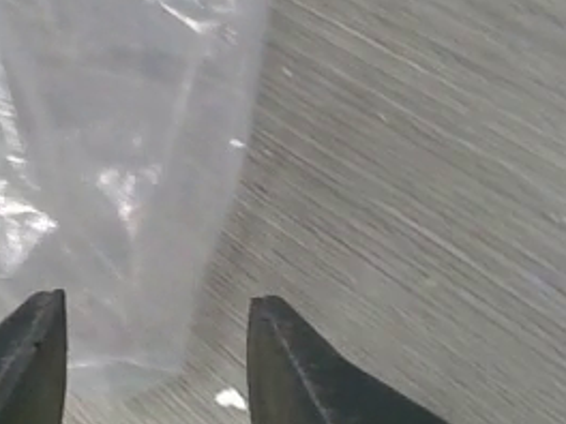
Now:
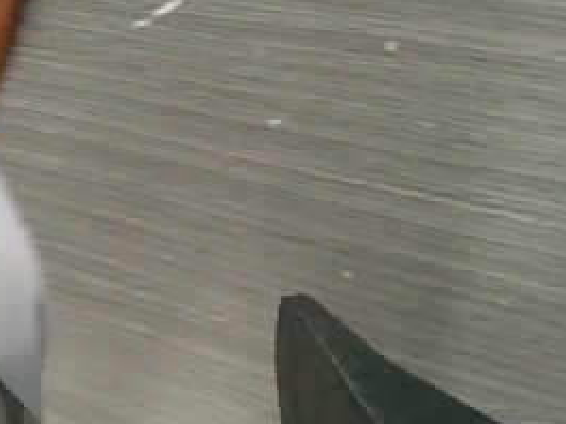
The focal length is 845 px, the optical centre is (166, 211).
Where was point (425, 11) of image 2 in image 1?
out of view
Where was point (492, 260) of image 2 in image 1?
[388, 90]
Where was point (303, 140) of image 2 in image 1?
out of view
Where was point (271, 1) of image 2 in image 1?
out of view
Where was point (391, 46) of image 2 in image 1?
out of view
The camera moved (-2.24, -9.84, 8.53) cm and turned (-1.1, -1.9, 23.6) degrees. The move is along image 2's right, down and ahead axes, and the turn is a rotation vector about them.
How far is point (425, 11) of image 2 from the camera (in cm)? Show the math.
Match in image 1: out of view, so can't triangulate
Depth by eye ≈ 25.2 cm
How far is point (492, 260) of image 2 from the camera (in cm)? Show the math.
Match in image 1: (388, 90)
Lens distortion: small
Corrected for the turn = (388, 90) rotated by (1.1, 1.9, -23.6) degrees = (347, -13)
Shift in y = -13 − 260 = -273 px
Pixels from centre = -13 − 211 = -224 px
Depth = (focal length × move down − pixels from centre × move ahead) / shift = (845 × (-9.84) − (-224) × 8.53) / (-273) = (-8314.8 − (-1910.72)) / (-273) = -6404.08 / (-273) = 23.5 cm
